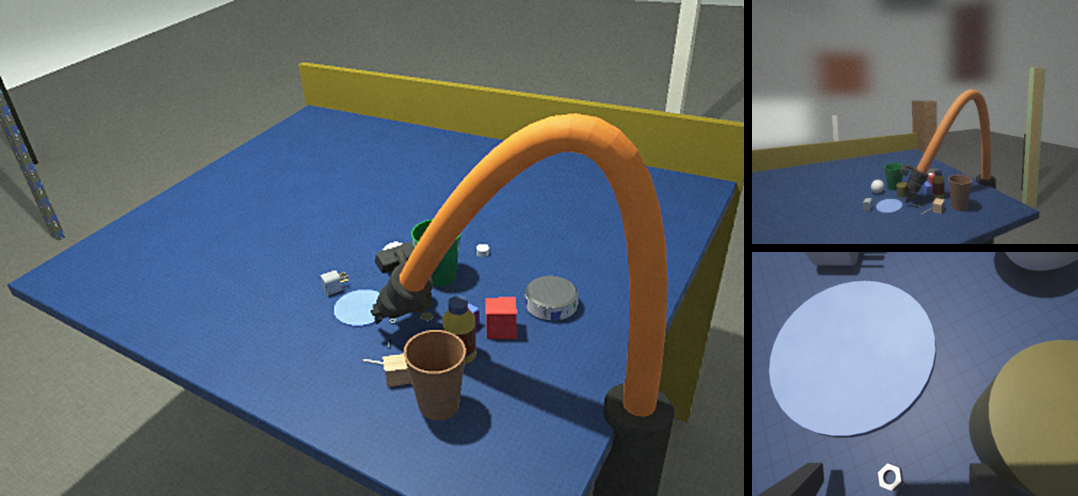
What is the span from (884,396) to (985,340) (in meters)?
0.064

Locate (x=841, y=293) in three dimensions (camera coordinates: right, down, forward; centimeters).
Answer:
(-4.7, -5.2, 13.5)

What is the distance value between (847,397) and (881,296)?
0.216 feet

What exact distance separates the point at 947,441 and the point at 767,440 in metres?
0.094

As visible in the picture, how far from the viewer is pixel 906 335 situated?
120 mm

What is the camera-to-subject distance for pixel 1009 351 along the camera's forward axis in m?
0.114

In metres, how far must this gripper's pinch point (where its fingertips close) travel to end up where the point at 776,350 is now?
0.100

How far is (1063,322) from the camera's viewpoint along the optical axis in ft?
0.383

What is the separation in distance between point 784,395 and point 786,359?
0.022 meters

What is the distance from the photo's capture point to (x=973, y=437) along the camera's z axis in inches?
3.68

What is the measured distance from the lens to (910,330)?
0.397ft

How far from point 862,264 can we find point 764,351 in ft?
0.282

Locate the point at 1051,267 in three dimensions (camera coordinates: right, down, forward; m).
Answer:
(0.073, -0.057, 0.112)

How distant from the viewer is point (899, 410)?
4.17 inches

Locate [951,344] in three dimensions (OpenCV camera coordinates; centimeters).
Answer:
(2.1, -1.7, 12.0)

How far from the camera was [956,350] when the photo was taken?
0.118 meters

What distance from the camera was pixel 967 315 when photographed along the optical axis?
12.5cm

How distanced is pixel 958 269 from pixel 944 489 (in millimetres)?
129

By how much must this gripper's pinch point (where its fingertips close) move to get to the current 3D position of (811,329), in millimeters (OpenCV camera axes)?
(-55, -68, 40)

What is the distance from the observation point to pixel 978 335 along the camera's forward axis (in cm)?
12.0
